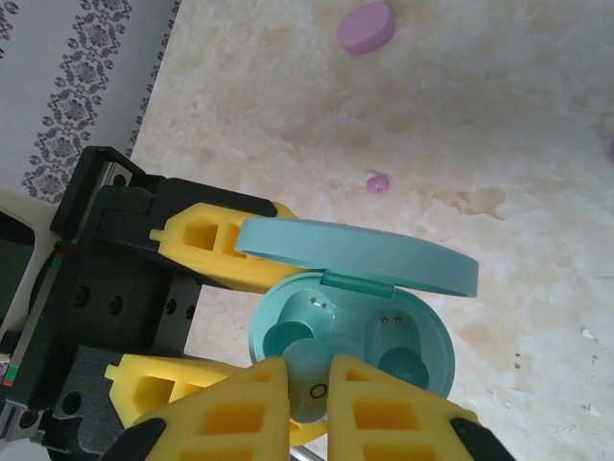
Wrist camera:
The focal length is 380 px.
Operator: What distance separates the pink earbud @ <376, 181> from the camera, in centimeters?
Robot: 37.1 centimeters
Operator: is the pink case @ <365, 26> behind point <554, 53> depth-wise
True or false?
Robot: true
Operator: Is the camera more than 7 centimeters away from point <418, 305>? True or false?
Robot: true
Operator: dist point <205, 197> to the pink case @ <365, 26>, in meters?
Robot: 0.351 meters
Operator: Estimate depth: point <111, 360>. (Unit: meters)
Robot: 0.107 meters
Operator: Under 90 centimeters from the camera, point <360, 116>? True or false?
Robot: true
